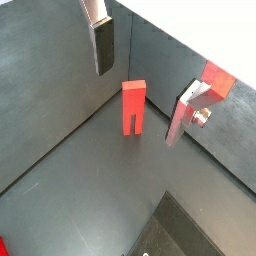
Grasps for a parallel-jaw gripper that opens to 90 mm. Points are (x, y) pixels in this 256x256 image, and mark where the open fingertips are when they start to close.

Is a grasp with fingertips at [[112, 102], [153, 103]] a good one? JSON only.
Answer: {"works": true}

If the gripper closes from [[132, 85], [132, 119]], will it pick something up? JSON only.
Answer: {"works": true}

